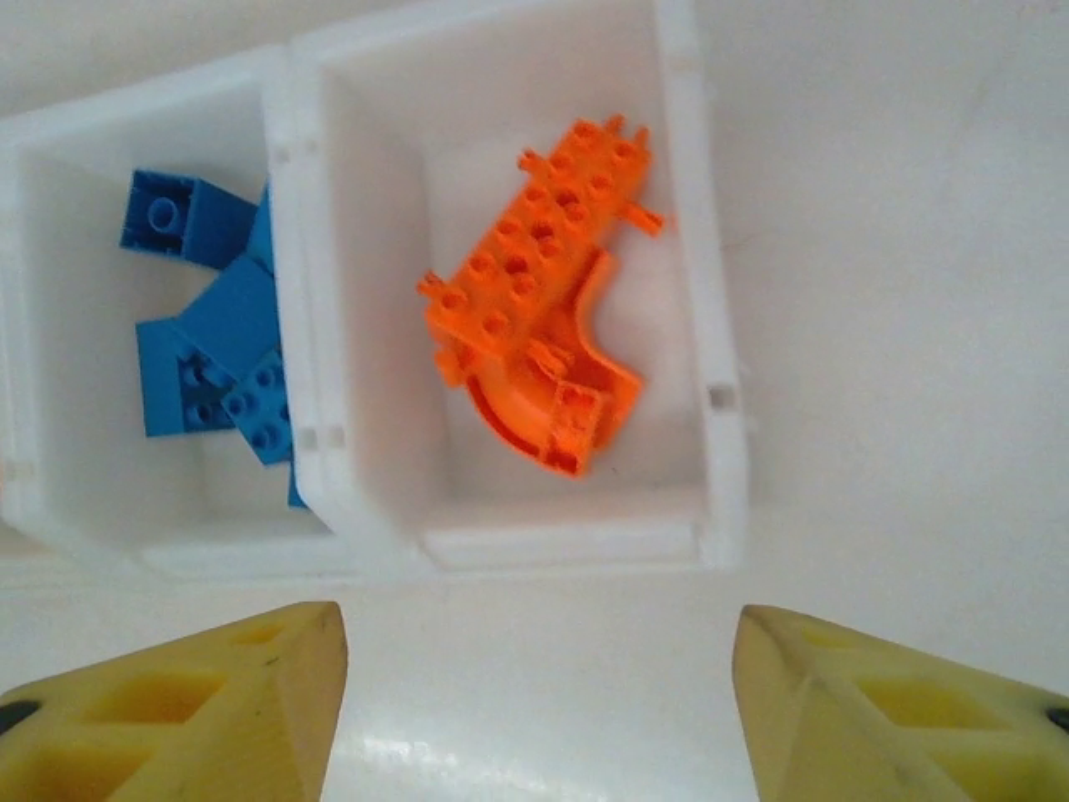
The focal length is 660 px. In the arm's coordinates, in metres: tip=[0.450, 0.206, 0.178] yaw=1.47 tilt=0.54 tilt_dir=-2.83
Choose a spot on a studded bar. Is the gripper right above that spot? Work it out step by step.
Studded bar: pixel (543, 259)
Where the gripper would land: (627, 516)
Offset right in the image ≈ -0.026 m
Offset up in the image ≈ 0.083 m
Image right, in the arm's axes = (cos(yaw), sin(yaw)) = (cos(1.47), sin(1.47)) = (0.101, 0.995)
Image up, in the arm's axes = (-sin(yaw), cos(yaw)) = (-0.995, 0.101)
Move = offset right × image right + offset up × image up = -0.026 × (0.101, 0.995) + 0.083 × (-0.995, 0.101) = (-0.085, -0.017) m
New position = tip + move = (0.450, 0.206) + (-0.085, -0.017) = (0.365, 0.189) m
Distance to move = √((-0.085)² + (-0.017)²) = 0.087 m
Lined up (within 0.02 m)? 0.087 ≥ 0.02, so no
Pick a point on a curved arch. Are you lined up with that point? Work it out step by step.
Curved arch: pixel (560, 395)
Where the gripper would land: (627, 516)
Offset right in the image ≈ -0.024 m
Offset up in the image ≈ 0.040 m
Image right, in the arm's axes = (cos(yaw), sin(yaw)) = (cos(1.47), sin(1.47)) = (0.101, 0.995)
Image up, in the arm's axes = (-sin(yaw), cos(yaw)) = (-0.995, 0.101)
Move = offset right × image right + offset up × image up = -0.024 × (0.101, 0.995) + 0.040 × (-0.995, 0.101) = (-0.042, -0.020) m
New position = tip + move = (0.450, 0.206) + (-0.042, -0.020) = (0.408, 0.186) m
Distance to move = √((-0.042)² + (-0.020)²) = 0.047 m
Lined up (within 0.02 m)? 0.047 ≥ 0.02, so no
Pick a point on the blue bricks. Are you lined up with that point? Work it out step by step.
Blue bricks: pixel (212, 355)
Where the gripper would land: (627, 516)
Offset right in the image ≈ -0.152 m
Offset up in the image ≈ 0.054 m
Image right, in the arm's axes = (cos(yaw), sin(yaw)) = (cos(1.47), sin(1.47)) = (0.101, 0.995)
Image up, in the arm's axes = (-sin(yaw), cos(yaw)) = (-0.995, 0.101)
Move = offset right × image right + offset up × image up = -0.152 × (0.101, 0.995) + 0.054 × (-0.995, 0.101) = (-0.069, -0.146) m
New position = tip + move = (0.450, 0.206) + (-0.069, -0.146) = (0.381, 0.060) m
Distance to move = √((-0.069)² + (-0.146)²) = 0.161 m
Lined up (within 0.02 m)? 0.161 ≥ 0.02, so no
